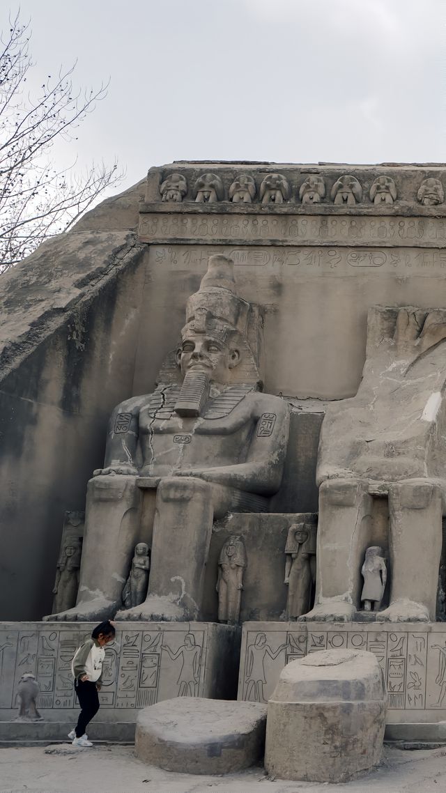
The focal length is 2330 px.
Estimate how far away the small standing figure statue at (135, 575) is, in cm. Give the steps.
Opposite edges: (142, 542), (131, 608)
Physical size ≈ 38.3 cm
Size in pixels = √((142 − 131)² + (608 − 542)²) = 67 px
Depth = focal length × physical size / size in pixels = 2330 × 38.3 / 67 = 1331.9 cm
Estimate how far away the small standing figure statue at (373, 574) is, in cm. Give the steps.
Opposite edges: (375, 546), (372, 611)
Physical size ≈ 35.4 cm
Size in pixels = √((375 − 372)² + (611 − 546)²) = 65 px
Depth = focal length × physical size / size in pixels = 2330 × 35.4 / 65 = 1269.0 cm
